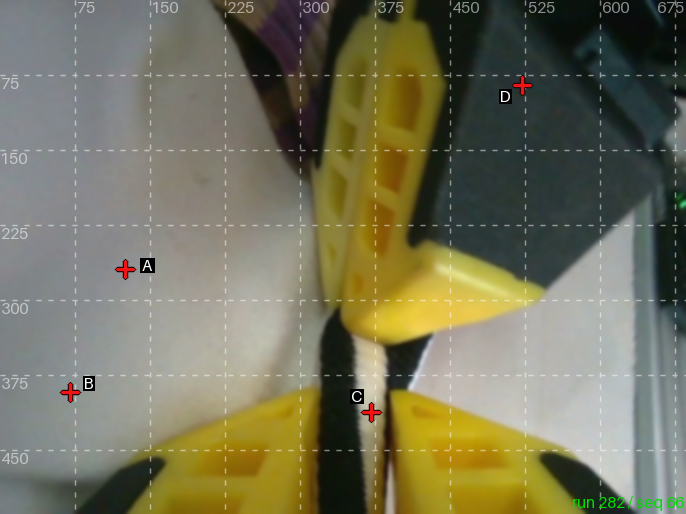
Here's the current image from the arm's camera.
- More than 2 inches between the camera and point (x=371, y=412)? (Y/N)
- Y
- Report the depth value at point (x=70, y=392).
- approximately 3.0 inches
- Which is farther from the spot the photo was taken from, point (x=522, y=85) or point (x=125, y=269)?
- point (x=125, y=269)
